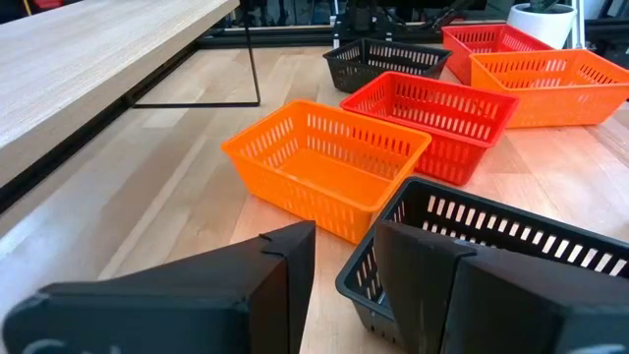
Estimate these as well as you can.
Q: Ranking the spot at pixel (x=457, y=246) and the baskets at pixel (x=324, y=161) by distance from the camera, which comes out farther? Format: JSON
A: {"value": "baskets at pixel (x=324, y=161)"}
